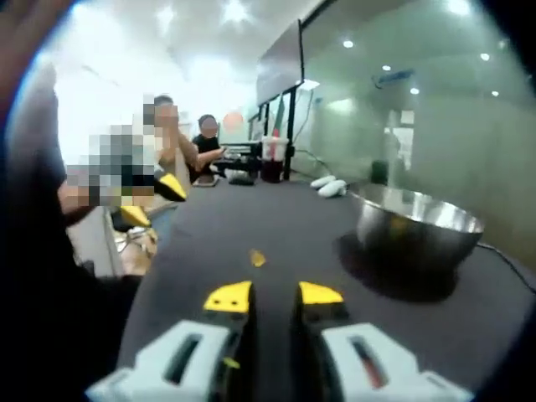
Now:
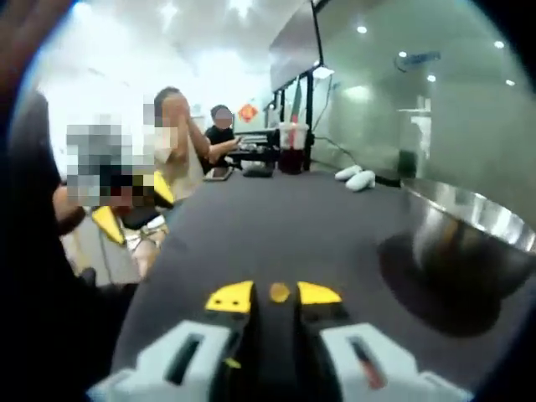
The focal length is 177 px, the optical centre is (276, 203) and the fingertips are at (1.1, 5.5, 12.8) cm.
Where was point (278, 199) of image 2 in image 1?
[260, 204]
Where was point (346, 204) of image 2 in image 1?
[319, 210]
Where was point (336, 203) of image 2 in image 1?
[308, 208]
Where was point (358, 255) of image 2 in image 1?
[333, 252]
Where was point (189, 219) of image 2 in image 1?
[184, 221]
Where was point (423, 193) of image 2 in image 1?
[364, 195]
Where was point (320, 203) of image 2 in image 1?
[294, 207]
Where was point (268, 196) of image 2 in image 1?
[252, 202]
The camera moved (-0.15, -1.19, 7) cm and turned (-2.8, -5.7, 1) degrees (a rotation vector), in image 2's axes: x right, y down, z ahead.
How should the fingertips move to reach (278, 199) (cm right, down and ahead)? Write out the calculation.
Match in image 1: (260, 204)
Lens distortion: small
Corrected for the turn = (260, 204) rotated by (2.8, 5.7, -1) degrees = (278, 195)
Disparity in y = 195 - 199 = -4 px, too small to triangulate
Estimated depth: about 35.6 cm
Right of the camera = (x - centre x) * depth / focal length = (278 - 276) * 35.6 / 177 = 0.4 cm
Down from the camera = (y - centre y) * depth / focal length = (199 - 203) * 35.6 / 177 = -0.8 cm
From the fingertips = (right, down, depth) - fingertips = (0.4, -0.8, 35.6) - (1.1, 5.5, 12.8) = (-0.7, -6.3, 22.8) cm
Between the fingers? no
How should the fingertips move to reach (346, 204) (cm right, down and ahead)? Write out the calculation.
Match in image 1: (319, 210)
Lens distortion: too large to triangulate
Estimated depth: about 34.2 cm
Right of the camera: about 14.3 cm
Down from the camera: about 0.2 cm
From the fingertips = (right, down, depth) - fingertips = (14.3, 0.2, 34.2) - (1.1, 5.5, 12.8) = (13.2, -5.3, 21.4) cm
Between the fingers? no
